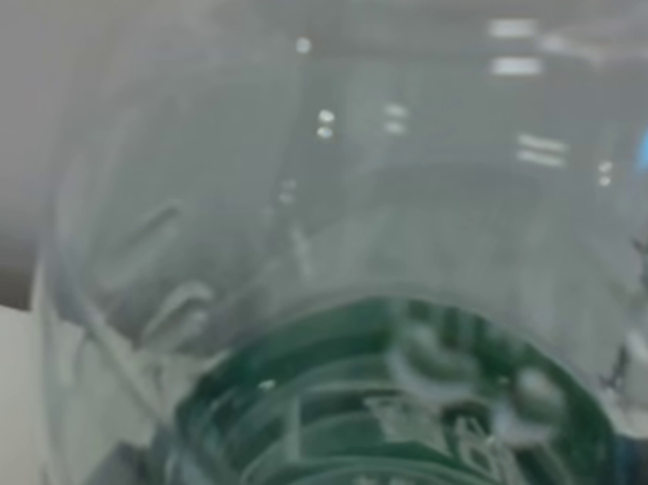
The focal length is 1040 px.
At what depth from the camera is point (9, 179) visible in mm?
379

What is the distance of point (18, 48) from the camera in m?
0.329

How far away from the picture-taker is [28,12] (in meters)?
0.316

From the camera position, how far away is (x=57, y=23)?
0.316m
